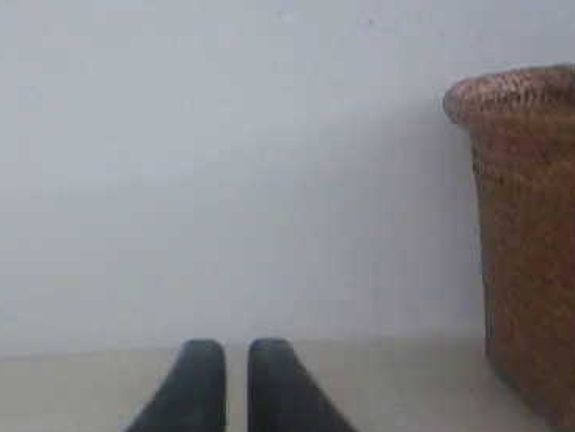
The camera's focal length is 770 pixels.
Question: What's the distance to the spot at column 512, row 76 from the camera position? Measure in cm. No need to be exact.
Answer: Approximately 63 cm.

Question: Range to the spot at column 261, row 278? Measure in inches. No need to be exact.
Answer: About 27 in.

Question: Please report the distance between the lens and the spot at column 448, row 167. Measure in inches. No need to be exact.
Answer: Maybe 26 in.

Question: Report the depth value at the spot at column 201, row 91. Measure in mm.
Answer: Around 629 mm.

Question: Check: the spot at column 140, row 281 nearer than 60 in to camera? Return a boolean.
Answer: True

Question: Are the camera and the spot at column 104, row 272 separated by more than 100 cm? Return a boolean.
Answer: False

